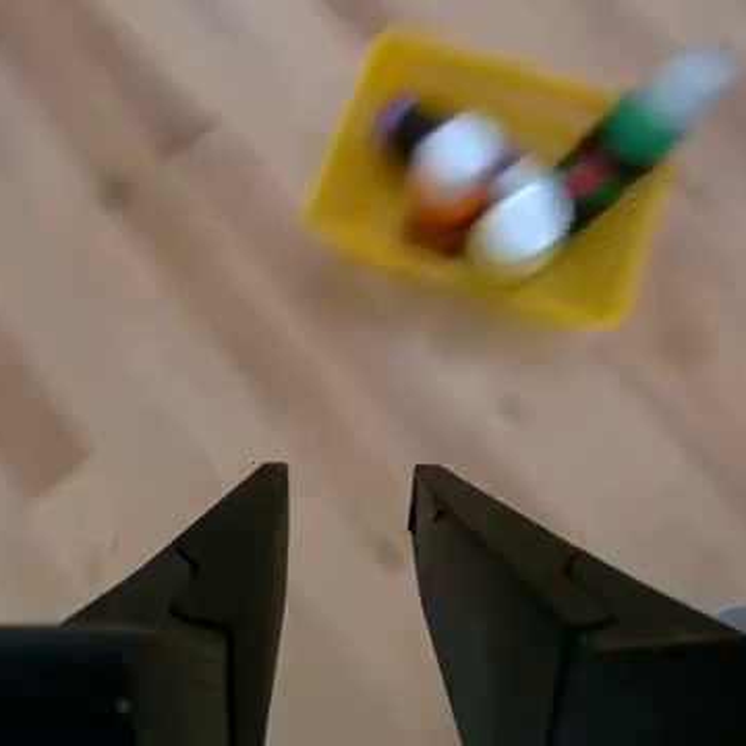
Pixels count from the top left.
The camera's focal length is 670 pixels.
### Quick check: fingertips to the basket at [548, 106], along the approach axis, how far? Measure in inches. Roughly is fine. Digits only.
10

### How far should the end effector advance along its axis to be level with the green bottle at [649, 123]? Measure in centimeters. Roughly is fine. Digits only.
21

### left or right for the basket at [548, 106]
right

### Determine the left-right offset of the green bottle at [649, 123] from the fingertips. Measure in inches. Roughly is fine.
right: 6

